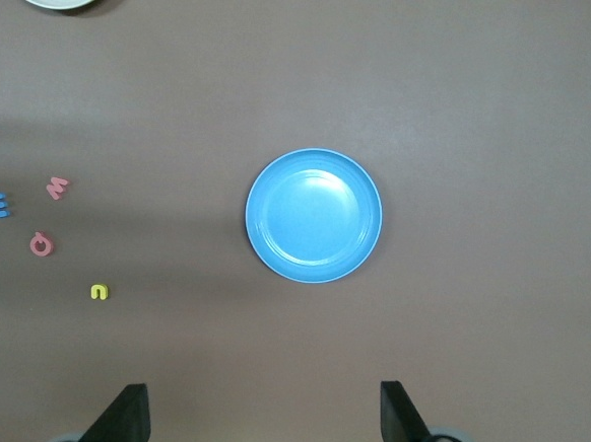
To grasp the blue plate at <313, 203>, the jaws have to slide right.
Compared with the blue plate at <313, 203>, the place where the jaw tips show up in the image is lower.
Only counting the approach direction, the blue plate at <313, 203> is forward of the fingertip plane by 43.1cm.
